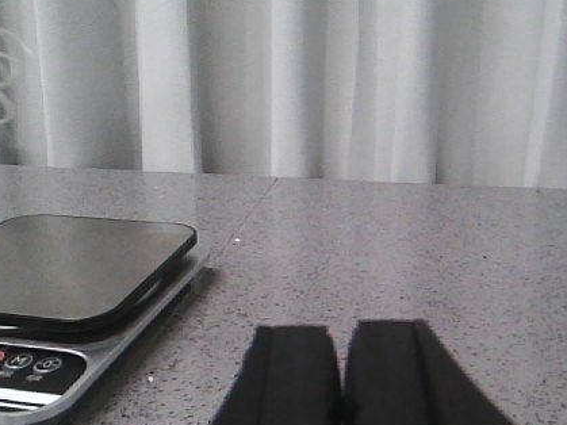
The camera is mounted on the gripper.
Checking point (127, 168) against point (357, 394), the farther from the camera turns out to be point (127, 168).
Measured point to point, point (305, 339) and point (357, 394) are 0.6 in apart.
Looking through the camera, point (305, 339) is about 4.0 in away.
Given point (401, 358) and point (134, 115), the farther one from the lens is point (134, 115).
In terms of distance to the camera, between point (313, 52) and point (241, 412) the larger belongs to point (313, 52).
